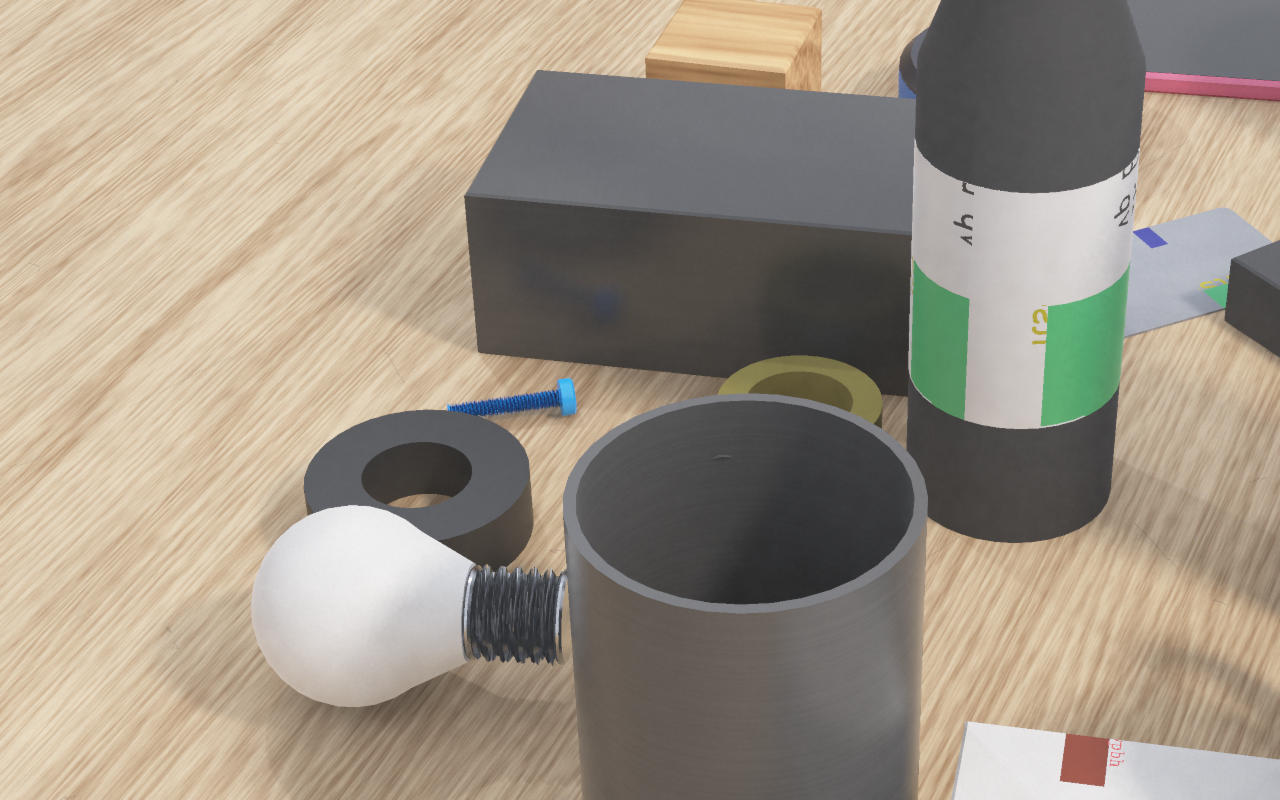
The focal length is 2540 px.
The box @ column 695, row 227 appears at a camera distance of 30.3 in.
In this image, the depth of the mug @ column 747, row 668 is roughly 21.8 in.
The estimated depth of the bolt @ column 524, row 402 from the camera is 30.7 in.
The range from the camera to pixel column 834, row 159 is 31.1 in.
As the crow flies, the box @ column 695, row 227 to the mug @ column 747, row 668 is 9.6 in.
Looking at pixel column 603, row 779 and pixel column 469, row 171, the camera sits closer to pixel column 603, row 779.
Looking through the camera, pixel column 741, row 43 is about 34.6 in away.
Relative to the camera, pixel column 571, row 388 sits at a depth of 30.7 in.
